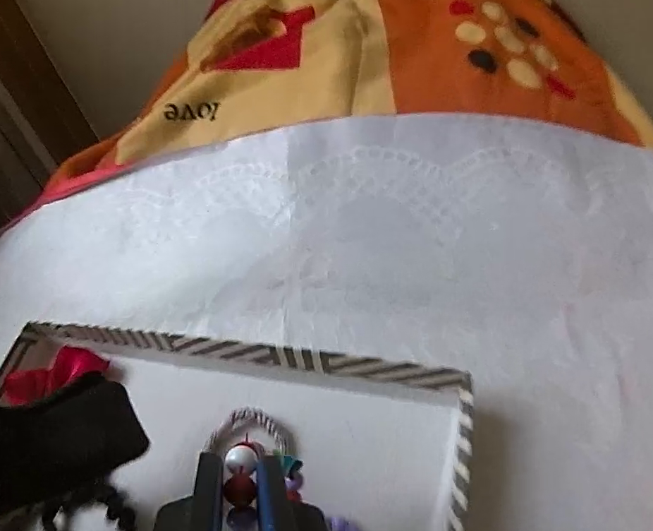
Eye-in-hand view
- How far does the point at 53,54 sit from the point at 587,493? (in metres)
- ~0.884 m
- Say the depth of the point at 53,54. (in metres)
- ~0.588 m
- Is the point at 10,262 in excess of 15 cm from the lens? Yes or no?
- yes
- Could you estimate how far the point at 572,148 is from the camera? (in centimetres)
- ~29.1 cm
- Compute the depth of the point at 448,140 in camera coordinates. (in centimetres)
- ~30.1 cm
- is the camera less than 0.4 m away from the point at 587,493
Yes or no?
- yes
